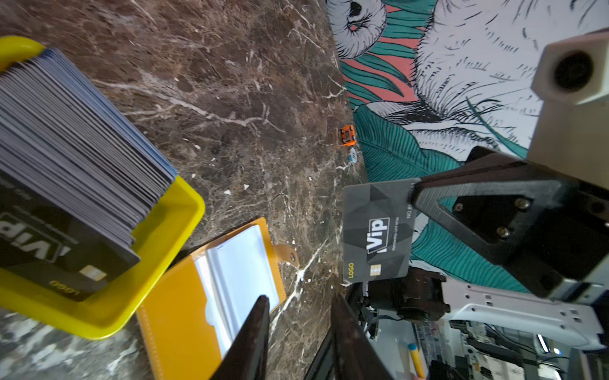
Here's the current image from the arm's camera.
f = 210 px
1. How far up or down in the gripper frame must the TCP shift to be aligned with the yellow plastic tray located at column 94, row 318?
down 29 mm
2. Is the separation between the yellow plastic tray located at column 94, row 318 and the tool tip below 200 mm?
yes
